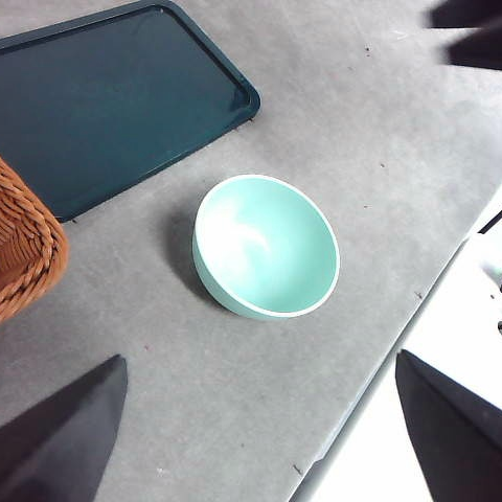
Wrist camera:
Prompt: Please work out how wide the bowl is. (Unit: cm) Format: JSON
Response: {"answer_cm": 12.1}

Prompt: What is the distance between the camera and the bowl in cm? Format: JSON
Response: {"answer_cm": 42.9}

